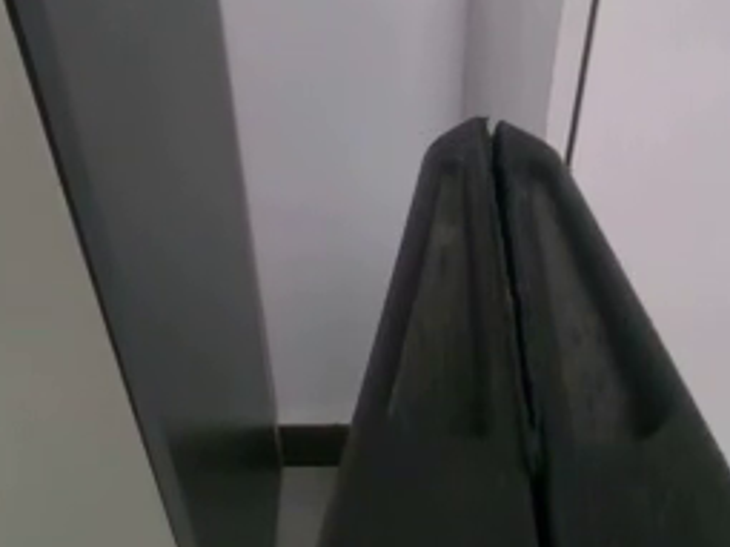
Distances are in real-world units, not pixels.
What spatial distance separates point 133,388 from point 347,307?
1.053 feet

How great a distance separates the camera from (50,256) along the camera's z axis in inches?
12.46

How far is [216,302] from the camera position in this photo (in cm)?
51.3

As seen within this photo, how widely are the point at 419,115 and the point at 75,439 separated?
0.856 feet

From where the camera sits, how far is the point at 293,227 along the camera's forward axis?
2.037ft

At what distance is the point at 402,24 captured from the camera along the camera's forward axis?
49.0 cm

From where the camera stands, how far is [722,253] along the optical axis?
0.30 metres

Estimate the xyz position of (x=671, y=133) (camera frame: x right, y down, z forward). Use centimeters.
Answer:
(8.9, -4.1, 26.4)

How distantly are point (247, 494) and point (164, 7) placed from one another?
0.37m

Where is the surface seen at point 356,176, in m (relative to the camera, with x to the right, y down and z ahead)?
(-0.004, -0.061, 0.583)

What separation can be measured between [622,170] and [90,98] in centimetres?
16.3

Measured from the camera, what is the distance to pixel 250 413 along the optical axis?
0.65 metres

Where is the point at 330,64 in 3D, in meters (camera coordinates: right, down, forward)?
(-0.018, -0.116, 0.513)

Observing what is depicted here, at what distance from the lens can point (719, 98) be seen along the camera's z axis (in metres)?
0.25

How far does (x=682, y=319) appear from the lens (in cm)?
32.7

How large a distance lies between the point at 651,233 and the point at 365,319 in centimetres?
41.4

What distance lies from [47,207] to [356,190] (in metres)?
0.31

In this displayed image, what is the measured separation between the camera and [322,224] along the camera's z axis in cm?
61.8
